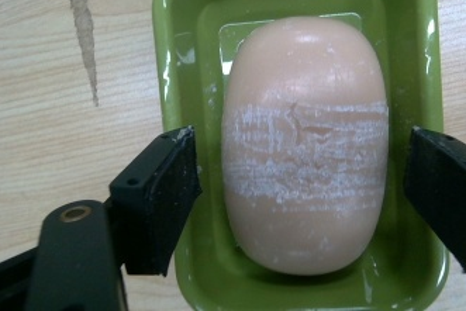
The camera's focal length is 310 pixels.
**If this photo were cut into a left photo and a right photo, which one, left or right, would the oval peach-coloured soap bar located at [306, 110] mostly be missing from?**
Left.

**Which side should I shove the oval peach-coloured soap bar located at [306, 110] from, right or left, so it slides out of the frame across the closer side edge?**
Left.

